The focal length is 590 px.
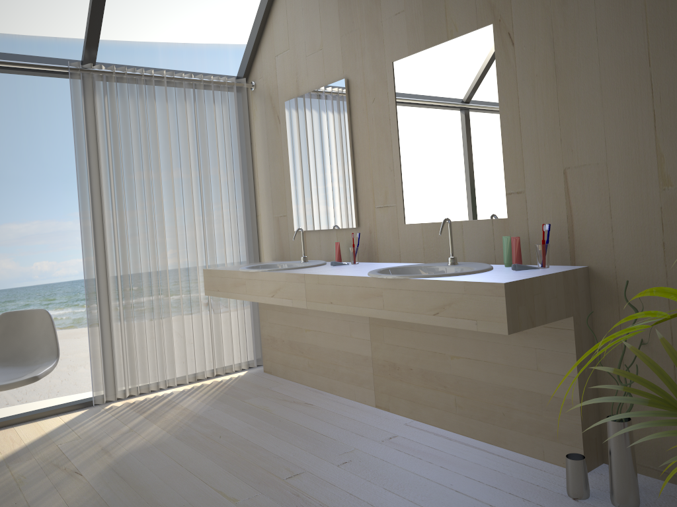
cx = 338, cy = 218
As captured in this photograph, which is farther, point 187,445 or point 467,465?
point 187,445

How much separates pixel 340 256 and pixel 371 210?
0.32 meters

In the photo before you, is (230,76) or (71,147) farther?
(71,147)

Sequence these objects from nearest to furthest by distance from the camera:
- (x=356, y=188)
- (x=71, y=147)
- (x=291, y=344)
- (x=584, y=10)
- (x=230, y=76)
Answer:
(x=584, y=10) → (x=356, y=188) → (x=291, y=344) → (x=230, y=76) → (x=71, y=147)

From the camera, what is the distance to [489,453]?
2.46m

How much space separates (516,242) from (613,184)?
0.42m

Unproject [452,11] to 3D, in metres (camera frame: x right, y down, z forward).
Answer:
(0.54, -0.98, 2.76)

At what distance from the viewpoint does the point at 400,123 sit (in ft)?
10.1

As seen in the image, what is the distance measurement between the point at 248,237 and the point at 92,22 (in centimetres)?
171

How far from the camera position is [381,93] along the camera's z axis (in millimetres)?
3188

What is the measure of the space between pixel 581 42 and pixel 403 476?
183 cm

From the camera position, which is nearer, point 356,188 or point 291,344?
point 356,188

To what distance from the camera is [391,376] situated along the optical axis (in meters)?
3.05

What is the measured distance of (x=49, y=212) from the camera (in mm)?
12683

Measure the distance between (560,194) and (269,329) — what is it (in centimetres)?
232

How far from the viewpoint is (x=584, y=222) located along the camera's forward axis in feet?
7.52

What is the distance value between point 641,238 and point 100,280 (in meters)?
2.97

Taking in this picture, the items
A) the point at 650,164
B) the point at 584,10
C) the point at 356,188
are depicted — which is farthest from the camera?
the point at 356,188

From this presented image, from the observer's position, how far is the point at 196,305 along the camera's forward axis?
3.94 metres

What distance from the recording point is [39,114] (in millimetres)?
12675

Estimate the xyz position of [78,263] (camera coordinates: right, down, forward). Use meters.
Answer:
(-5.73, 1.00, 12.90)

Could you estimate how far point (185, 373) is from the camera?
3.84 metres

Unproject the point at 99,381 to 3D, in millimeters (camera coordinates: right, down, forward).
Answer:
(-1439, 986, 3524)
